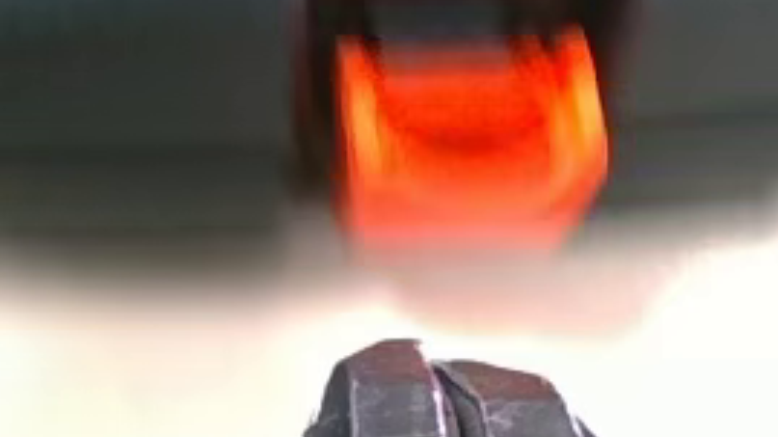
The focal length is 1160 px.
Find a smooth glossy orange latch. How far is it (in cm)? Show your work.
Location: (475, 143)
Edges: (342, 147), (605, 137)
Size in the image = √((605 - 342)² + (147 - 137)²) = 263 px
Actual size ≈ 3.2 cm
Distance from the camera = focal length × actual size / size in the image = 1160 × 3.2 / 263 = 14.1 cm
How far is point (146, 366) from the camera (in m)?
0.164
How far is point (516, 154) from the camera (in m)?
0.140
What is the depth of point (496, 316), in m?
0.171
